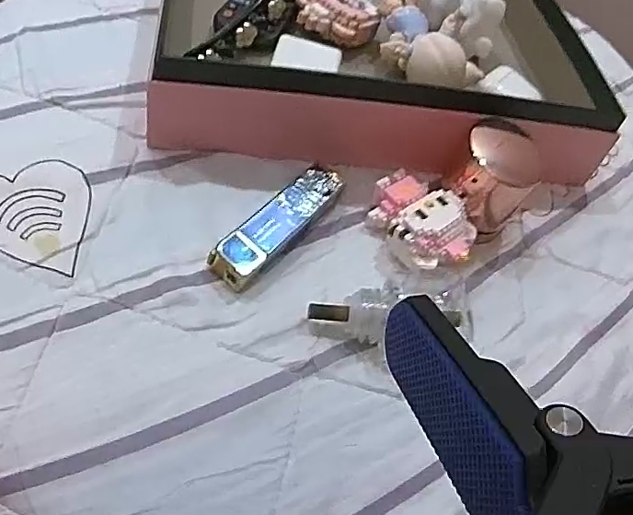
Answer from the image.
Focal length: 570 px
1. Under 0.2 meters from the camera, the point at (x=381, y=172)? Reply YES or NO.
NO
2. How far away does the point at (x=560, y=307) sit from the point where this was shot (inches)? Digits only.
11.4
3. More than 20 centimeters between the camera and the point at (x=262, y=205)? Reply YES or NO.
YES
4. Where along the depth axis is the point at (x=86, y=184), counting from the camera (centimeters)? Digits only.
25.6
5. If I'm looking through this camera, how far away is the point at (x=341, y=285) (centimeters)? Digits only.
26.6
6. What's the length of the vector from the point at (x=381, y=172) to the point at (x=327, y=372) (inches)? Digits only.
4.8
